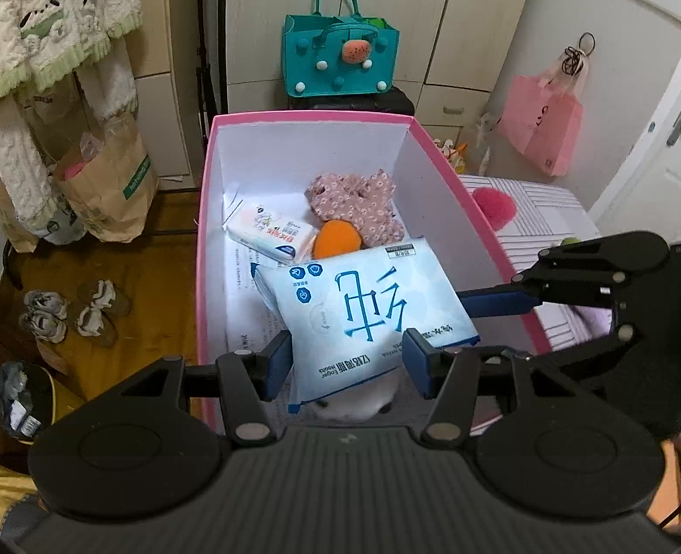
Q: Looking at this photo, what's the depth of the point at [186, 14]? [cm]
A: Depth: 71.6 cm.
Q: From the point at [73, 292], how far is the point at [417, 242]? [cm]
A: I'd say 123.0 cm.
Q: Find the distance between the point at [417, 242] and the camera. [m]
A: Roughly 0.202 m from the viewpoint.
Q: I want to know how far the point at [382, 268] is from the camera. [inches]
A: It's about 7.3 in away.
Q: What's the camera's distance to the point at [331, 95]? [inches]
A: It's roughly 30.8 in from the lens.
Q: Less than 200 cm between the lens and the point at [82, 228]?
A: Yes
